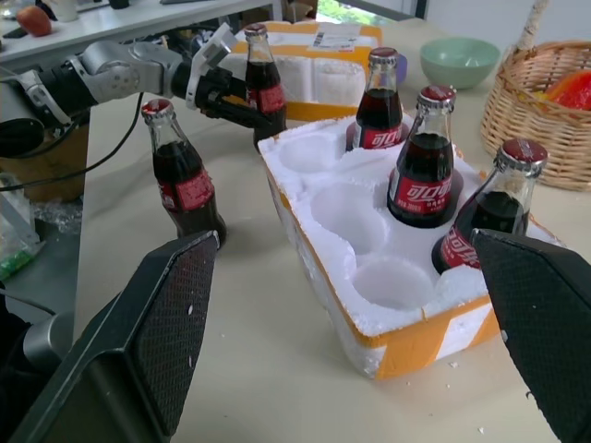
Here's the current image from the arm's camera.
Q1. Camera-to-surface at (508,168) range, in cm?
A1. 22.4 cm

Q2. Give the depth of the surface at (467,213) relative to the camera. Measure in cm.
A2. 25.7 cm

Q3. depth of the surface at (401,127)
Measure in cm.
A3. 38.2 cm

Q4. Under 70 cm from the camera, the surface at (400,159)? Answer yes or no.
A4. yes

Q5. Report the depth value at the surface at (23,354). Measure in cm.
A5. 45.7 cm

